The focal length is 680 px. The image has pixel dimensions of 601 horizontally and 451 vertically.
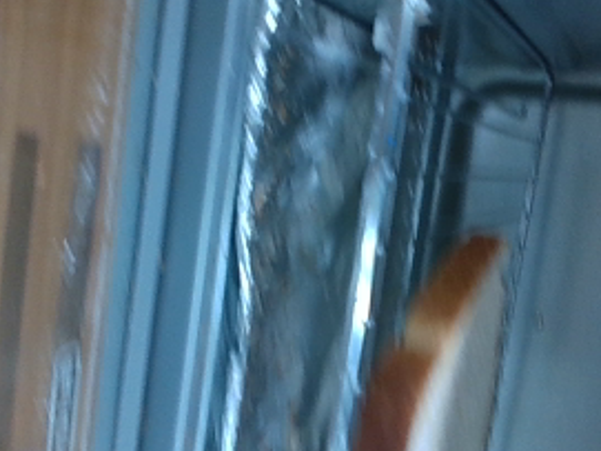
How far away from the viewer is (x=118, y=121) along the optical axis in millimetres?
182

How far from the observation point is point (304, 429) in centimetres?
30.1

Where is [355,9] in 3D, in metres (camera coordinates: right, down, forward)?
(0.020, -0.078, 0.248)

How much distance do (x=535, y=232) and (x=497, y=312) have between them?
152mm

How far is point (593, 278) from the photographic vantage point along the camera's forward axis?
1.181ft

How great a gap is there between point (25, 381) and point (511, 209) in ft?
0.873

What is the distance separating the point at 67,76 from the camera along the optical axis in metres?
0.193

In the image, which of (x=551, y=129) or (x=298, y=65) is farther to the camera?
(x=551, y=129)

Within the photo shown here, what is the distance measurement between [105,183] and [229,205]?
0.034 metres

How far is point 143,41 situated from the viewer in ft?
0.578

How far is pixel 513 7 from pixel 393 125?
8.4cm

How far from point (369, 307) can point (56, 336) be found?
95 millimetres

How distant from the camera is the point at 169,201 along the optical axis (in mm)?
184

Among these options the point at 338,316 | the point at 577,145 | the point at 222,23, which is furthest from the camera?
the point at 577,145

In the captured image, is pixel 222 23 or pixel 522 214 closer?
pixel 222 23

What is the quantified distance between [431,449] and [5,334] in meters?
0.130

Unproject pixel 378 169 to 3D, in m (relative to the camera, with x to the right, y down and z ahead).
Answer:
(0.018, -0.013, 0.157)

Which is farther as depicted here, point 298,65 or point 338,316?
point 338,316

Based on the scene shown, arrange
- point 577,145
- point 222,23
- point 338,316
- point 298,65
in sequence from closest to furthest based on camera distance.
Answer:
point 222,23 < point 298,65 < point 338,316 < point 577,145

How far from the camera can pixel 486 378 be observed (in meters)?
0.242

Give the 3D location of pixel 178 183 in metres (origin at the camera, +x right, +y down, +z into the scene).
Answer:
(-0.032, -0.011, 0.183)

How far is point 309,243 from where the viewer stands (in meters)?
0.272

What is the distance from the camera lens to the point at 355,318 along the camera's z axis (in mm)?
163
